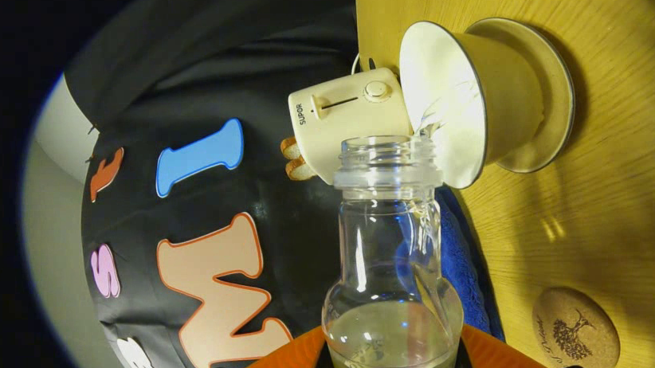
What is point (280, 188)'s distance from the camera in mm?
576

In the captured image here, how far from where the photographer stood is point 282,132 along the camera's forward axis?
0.627m

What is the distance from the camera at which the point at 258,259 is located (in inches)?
19.93

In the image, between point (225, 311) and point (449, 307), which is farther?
point (225, 311)

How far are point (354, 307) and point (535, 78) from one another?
152mm

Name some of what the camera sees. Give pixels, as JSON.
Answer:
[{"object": "water bottle", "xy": [394, 275]}, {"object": "cork coaster", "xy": [575, 332]}]

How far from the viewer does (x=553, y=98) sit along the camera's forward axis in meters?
0.086

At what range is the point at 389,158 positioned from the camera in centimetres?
7.9

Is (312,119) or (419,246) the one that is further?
(312,119)

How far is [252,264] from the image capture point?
501 millimetres

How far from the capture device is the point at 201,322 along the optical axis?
1.428 feet

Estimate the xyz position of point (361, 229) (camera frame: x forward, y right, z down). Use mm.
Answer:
(84, 11, 17)

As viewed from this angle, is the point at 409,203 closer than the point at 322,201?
Yes

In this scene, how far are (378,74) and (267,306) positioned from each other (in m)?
0.516

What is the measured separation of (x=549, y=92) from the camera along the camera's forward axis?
8.8cm

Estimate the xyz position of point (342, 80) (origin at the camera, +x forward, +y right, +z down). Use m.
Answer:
(0.352, 0.012, -0.173)

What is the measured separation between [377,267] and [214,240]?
53.2 centimetres

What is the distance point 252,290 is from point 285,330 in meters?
0.114
